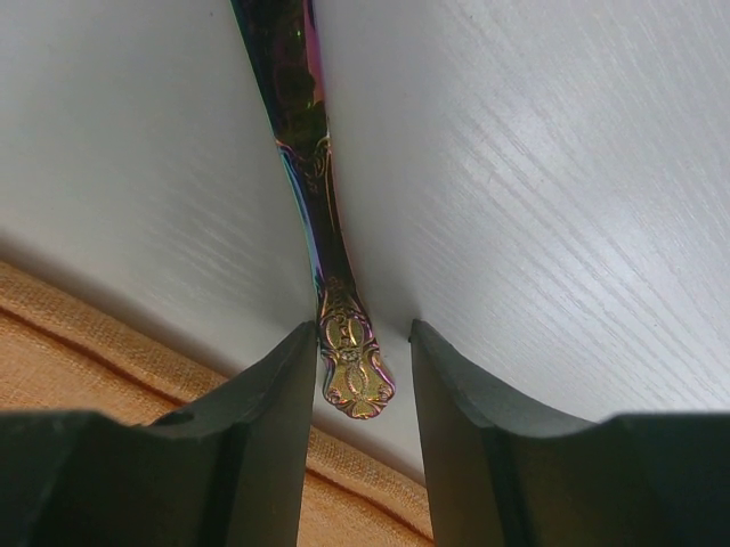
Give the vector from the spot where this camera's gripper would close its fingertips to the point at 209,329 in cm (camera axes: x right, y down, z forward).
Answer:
(-5.2, -0.1, 0.0)

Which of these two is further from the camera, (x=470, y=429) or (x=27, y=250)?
(x=27, y=250)

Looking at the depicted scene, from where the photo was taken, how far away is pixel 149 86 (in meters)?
0.106

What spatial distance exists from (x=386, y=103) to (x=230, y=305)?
79mm

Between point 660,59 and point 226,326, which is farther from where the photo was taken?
point 226,326

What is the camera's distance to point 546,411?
0.251 feet

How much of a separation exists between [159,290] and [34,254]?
37 mm

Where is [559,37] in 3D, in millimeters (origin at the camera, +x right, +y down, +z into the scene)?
(43, -54, 99)

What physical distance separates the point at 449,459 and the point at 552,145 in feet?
0.265

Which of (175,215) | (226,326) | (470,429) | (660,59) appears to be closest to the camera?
(470,429)

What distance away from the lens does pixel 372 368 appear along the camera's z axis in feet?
0.499

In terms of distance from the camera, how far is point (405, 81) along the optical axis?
0.105 meters

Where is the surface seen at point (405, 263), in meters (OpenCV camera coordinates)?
(0.012, -0.005, 0.134)

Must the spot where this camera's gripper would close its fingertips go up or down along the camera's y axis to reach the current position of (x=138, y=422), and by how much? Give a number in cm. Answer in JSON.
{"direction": "down", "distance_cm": 3.2}

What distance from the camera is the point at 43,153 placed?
11.6 centimetres

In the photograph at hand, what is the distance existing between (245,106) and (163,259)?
0.055 m

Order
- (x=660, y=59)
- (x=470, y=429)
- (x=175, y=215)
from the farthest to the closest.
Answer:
(x=175, y=215) → (x=660, y=59) → (x=470, y=429)

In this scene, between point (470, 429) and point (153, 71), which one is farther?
point (153, 71)

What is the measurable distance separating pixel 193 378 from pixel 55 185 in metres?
0.071

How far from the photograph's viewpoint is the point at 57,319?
129 mm

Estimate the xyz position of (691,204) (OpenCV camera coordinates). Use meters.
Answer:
(0.089, -0.021, 0.121)

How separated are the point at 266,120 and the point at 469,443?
3.45 inches

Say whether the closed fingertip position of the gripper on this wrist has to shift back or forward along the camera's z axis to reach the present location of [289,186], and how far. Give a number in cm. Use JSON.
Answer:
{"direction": "back", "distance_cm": 2.9}

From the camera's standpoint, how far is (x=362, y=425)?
17.7 centimetres

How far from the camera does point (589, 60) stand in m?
0.101

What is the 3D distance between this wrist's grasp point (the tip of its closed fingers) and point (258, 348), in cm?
3.7

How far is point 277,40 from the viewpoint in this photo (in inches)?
3.85
